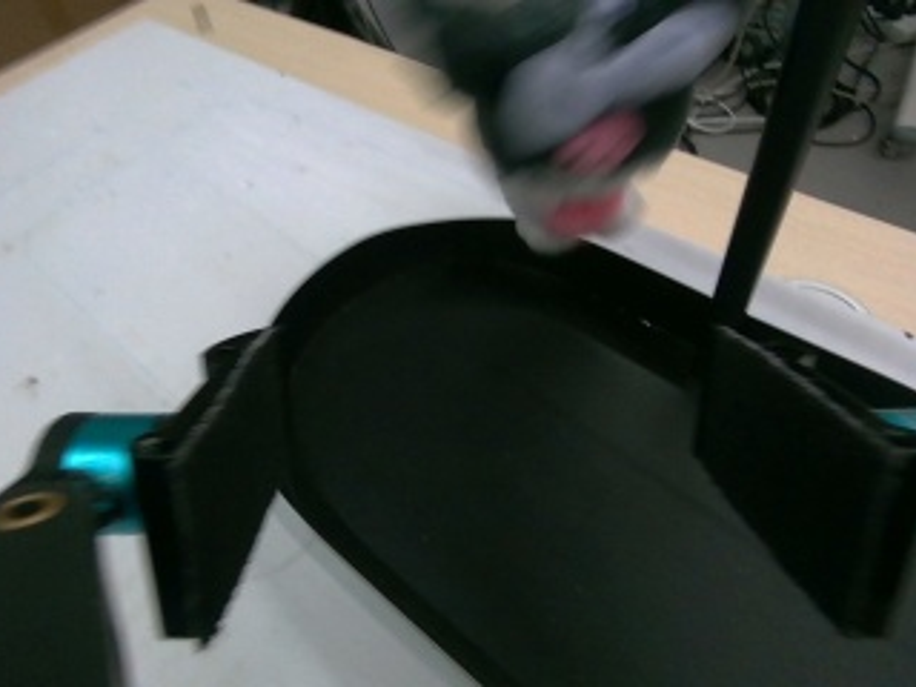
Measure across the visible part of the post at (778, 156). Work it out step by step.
Real size ≈ 1.1 cm
Edges: (757, 149), (800, 165)
Apparent size = sqrt((800 - 757)^2 + (165 - 149)^2) = 46 px
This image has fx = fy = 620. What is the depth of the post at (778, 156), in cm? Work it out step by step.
Distance from the camera = focal length * real size / apparent size = 620 * 1.1 / 46 = 14.8 cm
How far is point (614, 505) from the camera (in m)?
0.220
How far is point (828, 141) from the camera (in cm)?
128.8
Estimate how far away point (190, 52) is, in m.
0.485
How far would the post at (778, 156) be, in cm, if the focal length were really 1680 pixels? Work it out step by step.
Distance from the camera = focal length * real size / apparent size = 1680 * 1.1 / 46 = 40.2 cm
